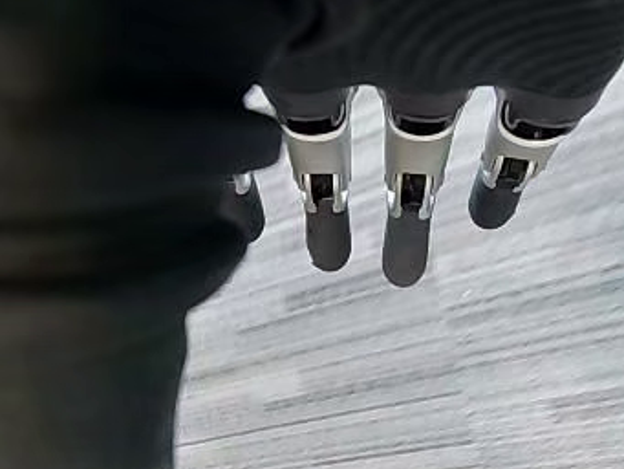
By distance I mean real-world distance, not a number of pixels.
> Distance between the spot at (529, 460) and the spot at (564, 455) please
Roughly is fine.
3 centimetres.
> Distance of the spot at (321, 352) from the lens? Roughly is fine.
68 centimetres.
> Depth to the spot at (564, 455), please. Roughly is fine.
50 centimetres.
> Which is farther from the spot the photo was taken from, the spot at (544, 2) or the spot at (377, 405)?
The spot at (377, 405).
> Give the 3D distance separating the spot at (321, 352) and the spot at (445, 389). Roughly is fine.
17 centimetres.
> Estimate depth: the spot at (516, 440). Roughly is fine.
53 centimetres.
> What's the camera's distance to the spot at (445, 389)? Roughly is fine.
58 centimetres.
